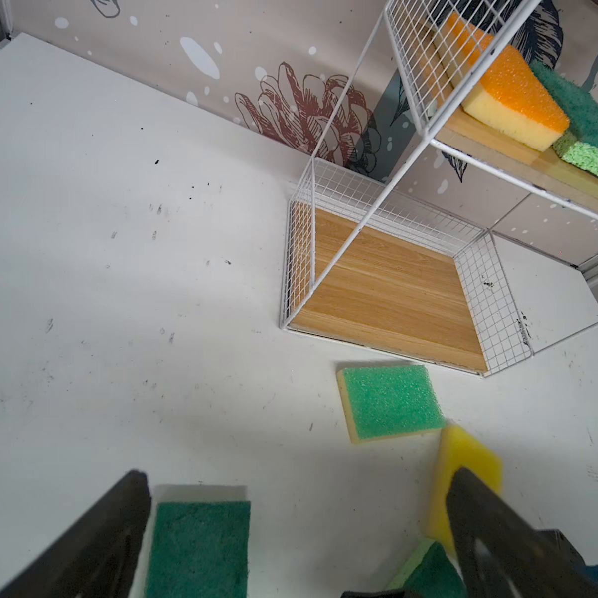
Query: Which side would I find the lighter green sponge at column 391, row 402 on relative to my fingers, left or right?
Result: I'd say right.
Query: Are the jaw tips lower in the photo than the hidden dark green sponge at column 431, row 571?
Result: No.
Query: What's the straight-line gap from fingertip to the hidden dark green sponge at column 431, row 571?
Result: Around 28.8 centimetres, I'd say.
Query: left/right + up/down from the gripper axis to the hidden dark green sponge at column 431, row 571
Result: The gripper should go 11.9 centimetres to the right and 24.4 centimetres down.
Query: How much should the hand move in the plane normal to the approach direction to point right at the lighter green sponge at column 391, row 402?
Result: In the gripper's frame, pointing the fingers straight at the lighter green sponge at column 391, row 402 calls for a shift of 10.7 centimetres to the right and 17.6 centimetres down.
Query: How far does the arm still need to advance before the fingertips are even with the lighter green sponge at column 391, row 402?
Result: The lighter green sponge at column 391, row 402: 21.3 centimetres.
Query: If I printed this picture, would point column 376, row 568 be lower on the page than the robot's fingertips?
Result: Yes.
